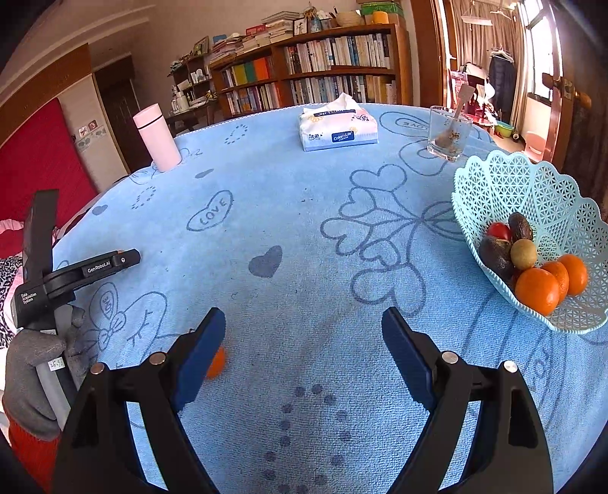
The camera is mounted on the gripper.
> how far between the surface at (390, 214) and the surface at (365, 278)
Use a full sentence.
The distance separating the surface at (390, 214) and the surface at (365, 278) is roughly 8.4 cm.
> which of the surface at (390, 214) and the surface at (288, 194) does the camera see from farther away
Use a full sentence.
Of the pair the surface at (390, 214) and the surface at (288, 194), the one farther out is the surface at (288, 194).
> Would the surface at (298, 272) be farther from the viewpoint than the surface at (209, 164)?
no
> For my depth test, please say which of the surface at (249, 132) and the surface at (313, 60) is the farther object. Use a full sentence.
Measured from the camera, the farther of the surface at (249, 132) and the surface at (313, 60) is the surface at (313, 60).
> Please give distance of the surface at (298, 272) from the surface at (313, 60). Use a full sentence.
The surface at (298, 272) and the surface at (313, 60) are 148.0 cm apart.
> Camera distance of the surface at (365, 278)? Use a full sentence.
In this image, the depth of the surface at (365, 278) is roughly 18.1 cm.
> distance the surface at (288, 194) and the surface at (209, 164)
Use a full sentence.
The surface at (288, 194) and the surface at (209, 164) are 21.7 cm apart.
